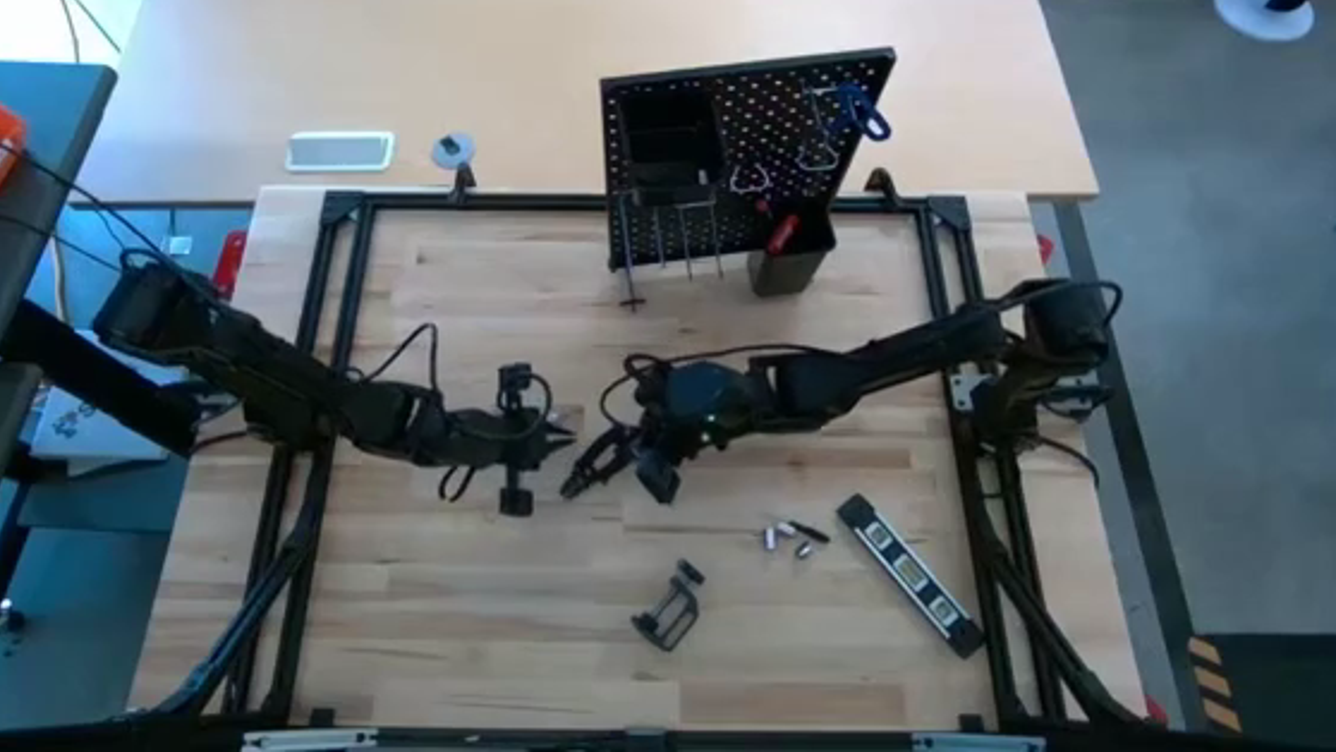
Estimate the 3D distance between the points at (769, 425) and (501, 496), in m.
0.347
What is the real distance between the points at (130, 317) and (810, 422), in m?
0.640
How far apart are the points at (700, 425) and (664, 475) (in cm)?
6.9
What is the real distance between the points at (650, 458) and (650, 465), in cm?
1.0
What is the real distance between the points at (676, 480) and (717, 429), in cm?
7.0
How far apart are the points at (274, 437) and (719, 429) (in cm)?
52.8
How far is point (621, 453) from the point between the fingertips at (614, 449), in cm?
1.7
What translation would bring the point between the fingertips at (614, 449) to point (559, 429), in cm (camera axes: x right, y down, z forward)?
-6.9, -1.9, 2.8
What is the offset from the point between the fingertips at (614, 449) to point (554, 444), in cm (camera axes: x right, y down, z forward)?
-7.4, -0.2, 2.0
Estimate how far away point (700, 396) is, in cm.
75.2
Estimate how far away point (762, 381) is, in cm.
78.3
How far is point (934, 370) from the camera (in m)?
0.715
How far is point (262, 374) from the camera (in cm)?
71.8
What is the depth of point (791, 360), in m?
0.786
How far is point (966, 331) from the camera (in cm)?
68.2
